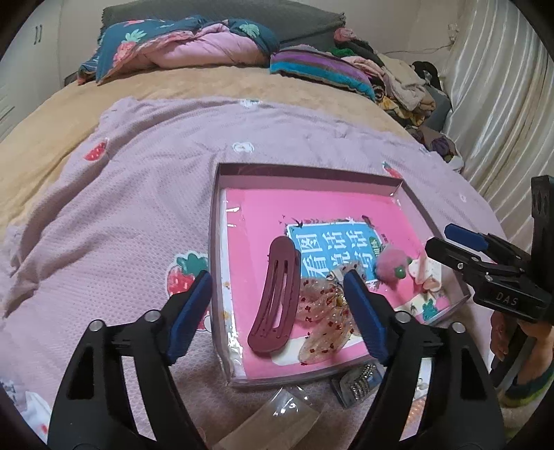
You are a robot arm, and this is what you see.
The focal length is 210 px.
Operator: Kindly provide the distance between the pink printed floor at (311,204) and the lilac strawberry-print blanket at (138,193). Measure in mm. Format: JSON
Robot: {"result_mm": 218}
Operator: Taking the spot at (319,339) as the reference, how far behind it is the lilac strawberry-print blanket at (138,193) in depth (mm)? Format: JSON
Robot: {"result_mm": 62}
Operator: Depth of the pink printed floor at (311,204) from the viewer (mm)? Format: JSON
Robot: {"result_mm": 278}
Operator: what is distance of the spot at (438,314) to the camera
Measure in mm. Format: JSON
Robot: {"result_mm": 196}
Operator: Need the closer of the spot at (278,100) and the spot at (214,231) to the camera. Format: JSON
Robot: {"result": "spot at (214,231)"}
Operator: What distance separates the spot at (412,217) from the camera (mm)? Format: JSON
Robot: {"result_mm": 298}
